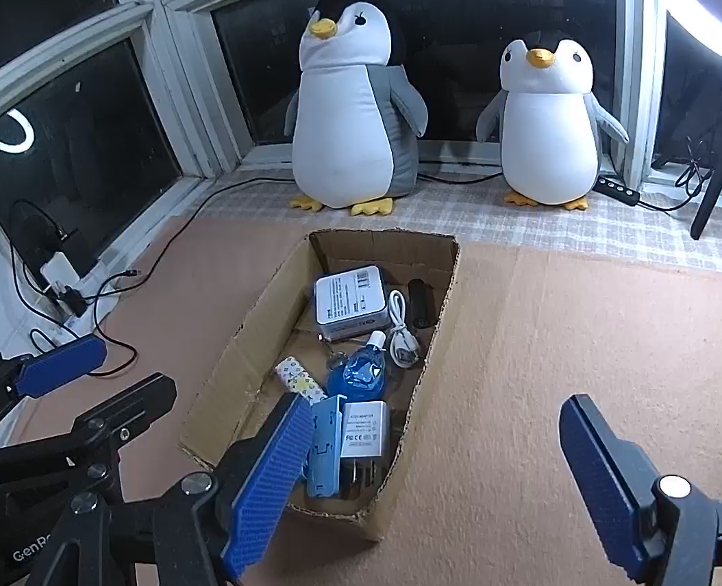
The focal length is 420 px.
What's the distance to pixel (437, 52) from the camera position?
~51.5 cm
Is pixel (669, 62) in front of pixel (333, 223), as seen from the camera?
yep
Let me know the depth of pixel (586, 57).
~35.7 cm
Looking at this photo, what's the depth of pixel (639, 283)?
~36.0 cm
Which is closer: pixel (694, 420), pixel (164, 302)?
pixel (694, 420)
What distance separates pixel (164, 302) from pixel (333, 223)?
~25.7 cm
